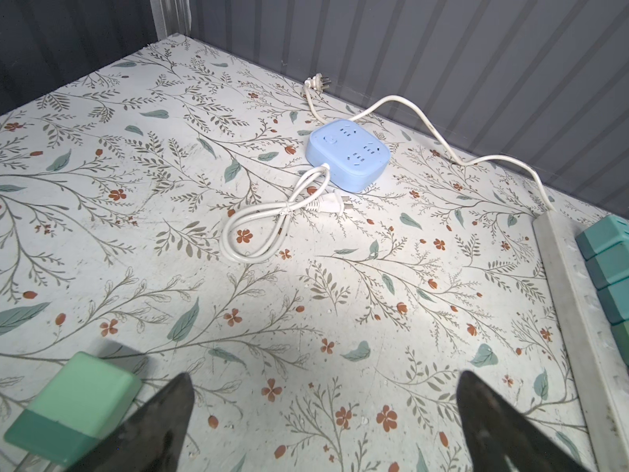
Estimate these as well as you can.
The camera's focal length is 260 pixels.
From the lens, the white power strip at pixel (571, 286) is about 30 cm away.
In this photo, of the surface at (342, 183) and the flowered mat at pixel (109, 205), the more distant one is the surface at (342, 183).
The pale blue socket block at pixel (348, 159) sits 34 cm from the camera.
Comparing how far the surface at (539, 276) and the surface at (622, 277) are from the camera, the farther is the surface at (539, 276).
